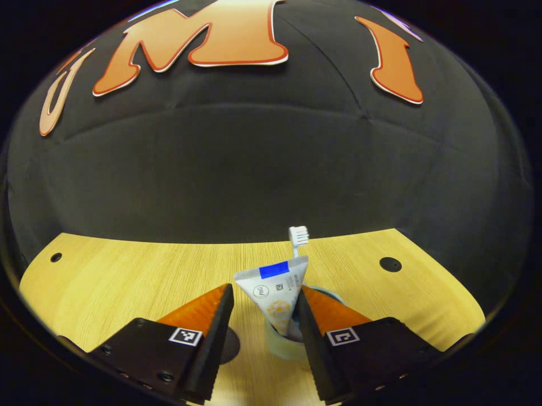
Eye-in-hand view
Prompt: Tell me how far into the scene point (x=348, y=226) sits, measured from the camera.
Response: around 40.1 cm

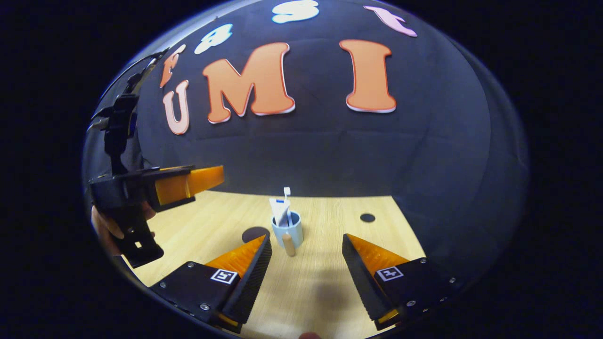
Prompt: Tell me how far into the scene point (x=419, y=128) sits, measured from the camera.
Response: around 43.3 cm

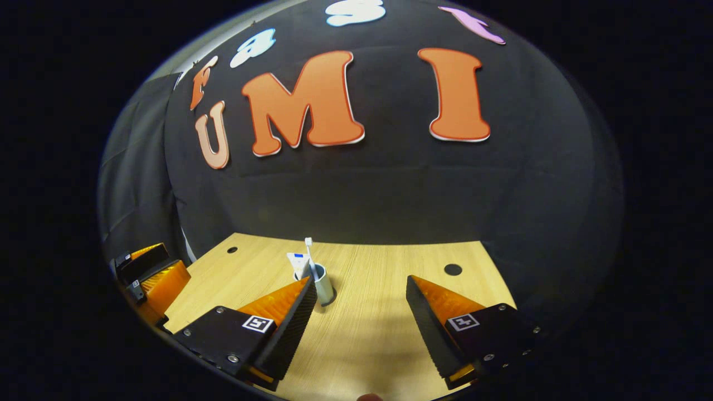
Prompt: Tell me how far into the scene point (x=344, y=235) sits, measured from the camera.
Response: around 60.7 cm

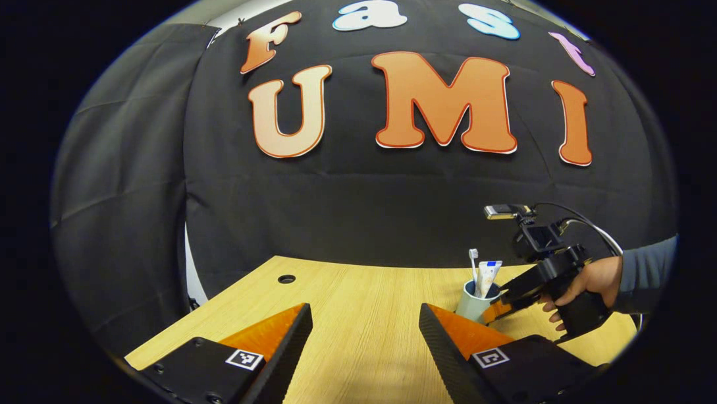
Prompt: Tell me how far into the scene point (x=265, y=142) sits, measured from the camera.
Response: around 65.0 cm

